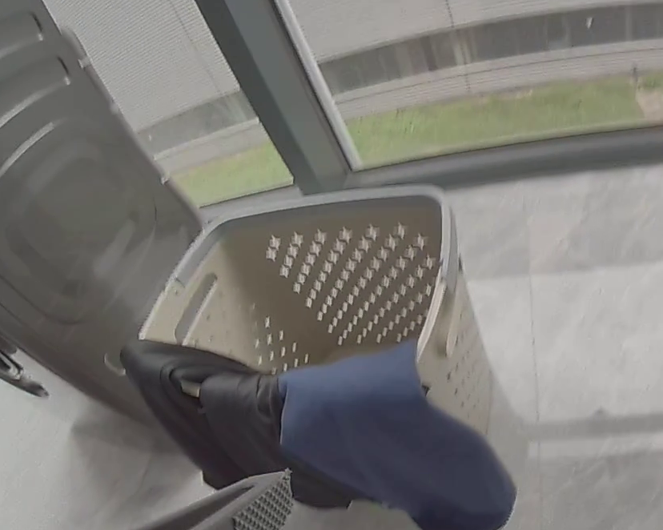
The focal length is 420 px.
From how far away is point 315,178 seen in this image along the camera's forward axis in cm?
103.6

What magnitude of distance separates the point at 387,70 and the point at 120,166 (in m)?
0.612

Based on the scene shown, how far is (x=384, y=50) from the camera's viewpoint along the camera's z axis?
0.904 metres

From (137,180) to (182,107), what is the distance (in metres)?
0.517

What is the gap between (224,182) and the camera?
4.454 feet

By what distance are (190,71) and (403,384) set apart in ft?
3.491

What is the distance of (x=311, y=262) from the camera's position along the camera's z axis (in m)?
0.641

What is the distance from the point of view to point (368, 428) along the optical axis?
0.318m

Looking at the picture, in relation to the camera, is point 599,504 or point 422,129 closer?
point 599,504

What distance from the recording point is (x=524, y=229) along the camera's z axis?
32.63 inches

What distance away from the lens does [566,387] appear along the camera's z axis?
1.850 ft

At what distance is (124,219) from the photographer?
2.347ft

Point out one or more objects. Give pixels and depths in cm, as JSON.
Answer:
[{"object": "blue garment", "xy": [393, 438], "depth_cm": 31.6}]

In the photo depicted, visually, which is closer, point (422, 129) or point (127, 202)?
point (127, 202)

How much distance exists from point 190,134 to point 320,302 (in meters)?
0.799

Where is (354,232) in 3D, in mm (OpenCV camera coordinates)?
(29, -43, 562)

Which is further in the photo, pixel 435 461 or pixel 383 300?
pixel 383 300

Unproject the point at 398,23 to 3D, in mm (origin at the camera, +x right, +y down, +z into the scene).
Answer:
(120, -537, 847)
